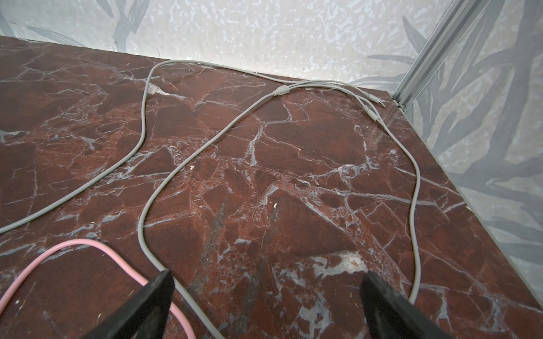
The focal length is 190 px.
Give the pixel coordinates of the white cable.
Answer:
[143,217]

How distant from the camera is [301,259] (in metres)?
0.17

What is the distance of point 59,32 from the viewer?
0.37 meters

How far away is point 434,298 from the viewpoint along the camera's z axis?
168mm

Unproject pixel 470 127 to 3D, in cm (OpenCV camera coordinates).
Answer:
(34.0, -6.7, 31.5)

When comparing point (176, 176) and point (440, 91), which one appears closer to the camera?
point (176, 176)

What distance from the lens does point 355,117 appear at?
32.5cm

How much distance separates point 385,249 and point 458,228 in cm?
10.5

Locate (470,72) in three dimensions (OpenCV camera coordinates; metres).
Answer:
(0.346, -0.155, 0.321)

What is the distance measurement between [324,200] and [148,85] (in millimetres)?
310

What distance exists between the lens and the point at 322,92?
365 millimetres

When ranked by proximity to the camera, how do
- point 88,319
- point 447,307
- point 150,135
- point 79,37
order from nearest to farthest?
point 88,319
point 447,307
point 150,135
point 79,37

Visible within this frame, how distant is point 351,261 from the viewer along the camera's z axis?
178 millimetres

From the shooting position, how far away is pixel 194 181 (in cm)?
20.8

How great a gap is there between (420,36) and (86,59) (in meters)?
0.61

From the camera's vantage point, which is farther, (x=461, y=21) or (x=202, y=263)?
(x=461, y=21)

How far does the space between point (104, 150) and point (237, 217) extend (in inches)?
6.71

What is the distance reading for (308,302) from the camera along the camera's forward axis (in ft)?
0.50
